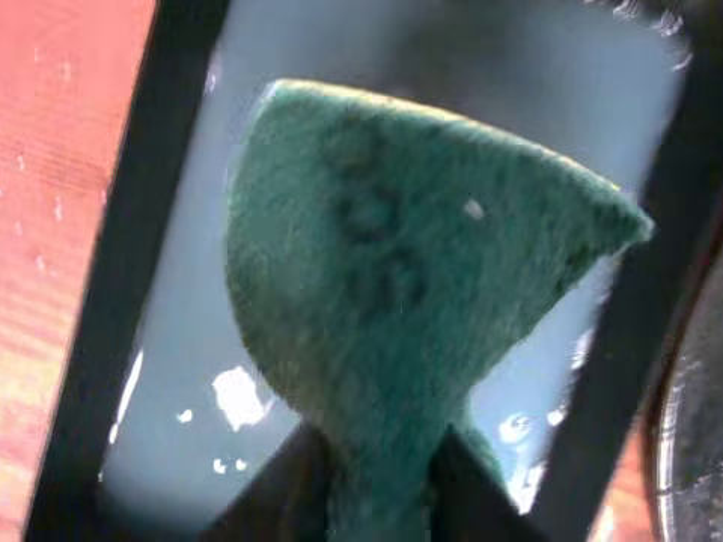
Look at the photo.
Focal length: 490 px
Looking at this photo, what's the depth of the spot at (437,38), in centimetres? 18 cm, roughly.
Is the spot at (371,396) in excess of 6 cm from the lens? Yes
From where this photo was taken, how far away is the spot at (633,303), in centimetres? About 18 cm.
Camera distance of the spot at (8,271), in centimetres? Approximately 19 cm.
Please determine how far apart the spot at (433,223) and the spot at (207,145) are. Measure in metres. Close to 0.12 m.
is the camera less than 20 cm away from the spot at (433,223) Yes
